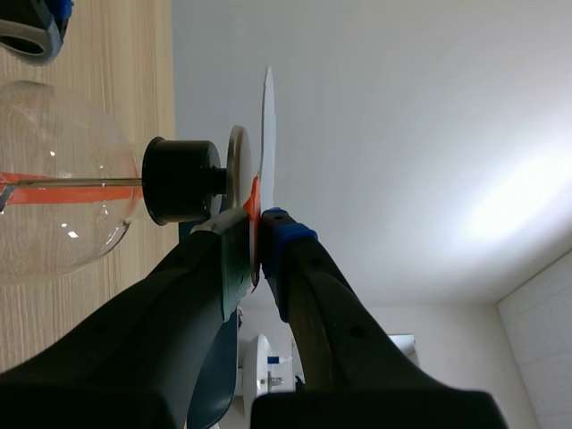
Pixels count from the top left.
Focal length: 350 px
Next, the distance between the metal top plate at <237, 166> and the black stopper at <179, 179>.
2.5 cm
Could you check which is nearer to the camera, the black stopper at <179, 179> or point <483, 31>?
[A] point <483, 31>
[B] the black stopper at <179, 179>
B
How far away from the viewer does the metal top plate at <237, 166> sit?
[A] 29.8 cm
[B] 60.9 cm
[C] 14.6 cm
C
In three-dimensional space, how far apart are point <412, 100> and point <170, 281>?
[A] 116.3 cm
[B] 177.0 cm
A
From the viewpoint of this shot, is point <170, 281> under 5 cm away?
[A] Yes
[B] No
B
